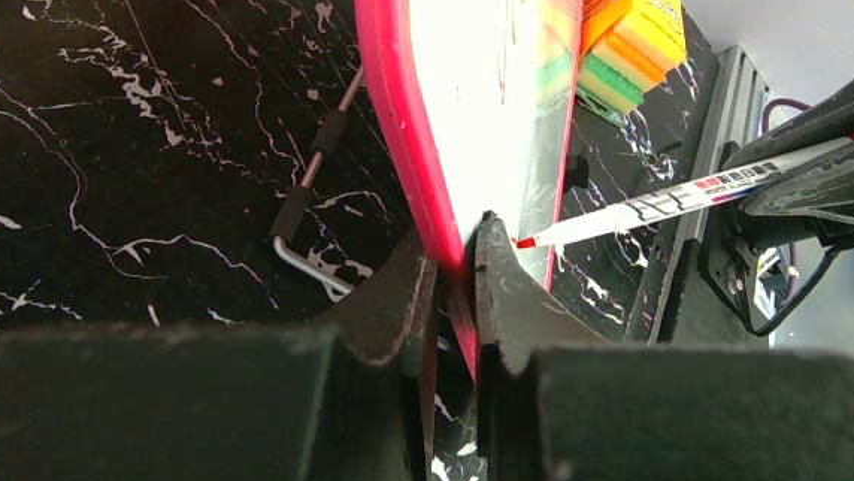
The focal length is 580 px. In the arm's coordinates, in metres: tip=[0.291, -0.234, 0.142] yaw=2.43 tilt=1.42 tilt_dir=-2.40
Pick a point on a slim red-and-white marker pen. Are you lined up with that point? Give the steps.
Slim red-and-white marker pen: pixel (735, 182)
Going straight down, the gripper lands at: (453, 233)
Gap right in the picture ≈ 0.106 m
Gap up in the picture ≈ 0.038 m
Picture right, in the arm's axes = (cos(yaw), sin(yaw)) = (cos(2.43), sin(2.43)) = (-0.757, 0.653)
Picture up, in the arm's axes = (-sin(yaw), cos(yaw)) = (-0.653, -0.757)
Move = gap right × picture right + gap up × picture up = 0.106 × (-0.757, 0.653) + 0.038 × (-0.653, -0.757) = (-0.105, 0.040) m
Target = tip + move = (0.291, -0.234) + (-0.105, 0.040) = (0.186, -0.194) m
Distance to move = √((-0.105)² + 0.040²) = 0.112 m
Lined up (within 0.02 m)? 0.112 ≥ 0.02, so no
